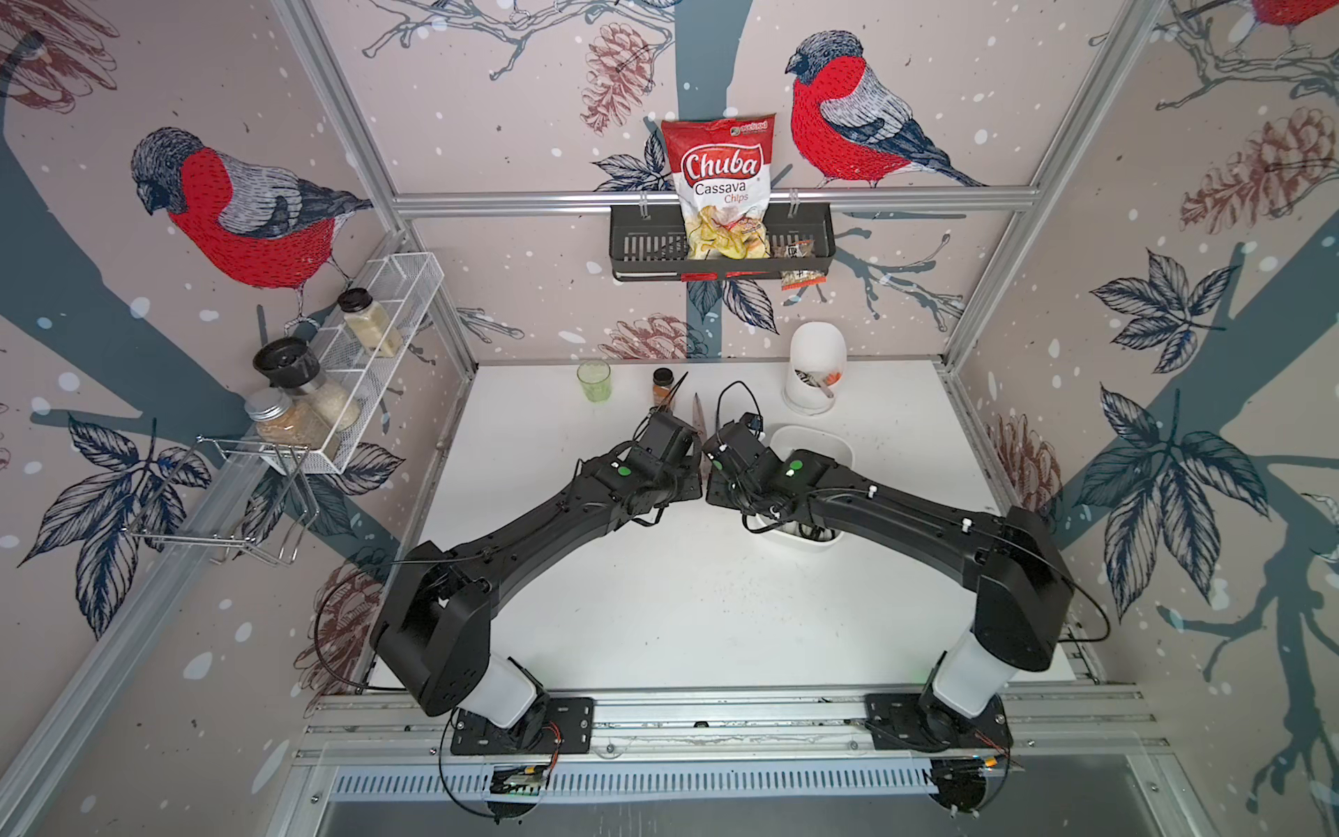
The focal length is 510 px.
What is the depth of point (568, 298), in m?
1.153
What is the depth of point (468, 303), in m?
1.150
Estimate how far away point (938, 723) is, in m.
0.647
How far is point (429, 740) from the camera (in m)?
0.742
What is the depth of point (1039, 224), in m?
0.967
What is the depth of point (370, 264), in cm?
90.0
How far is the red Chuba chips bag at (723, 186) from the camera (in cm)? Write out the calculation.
Actual size: about 15.6 cm
Opposite edges: (676, 186), (770, 186)
Size in the image = 770 - 676 = 94 px
Distance = focal length * actual size / size in the image = 510 * 15.6 / 94 = 84.6 cm
